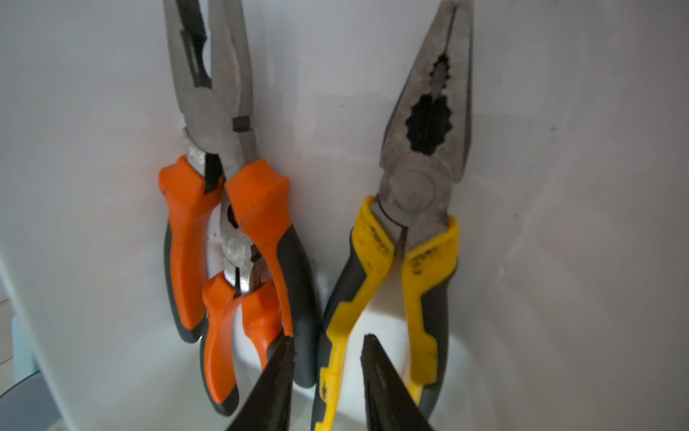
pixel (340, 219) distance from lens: 10 cm.
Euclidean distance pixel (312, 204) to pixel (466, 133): 6 cm.
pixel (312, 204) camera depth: 10 cm.
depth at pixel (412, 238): 7 cm.
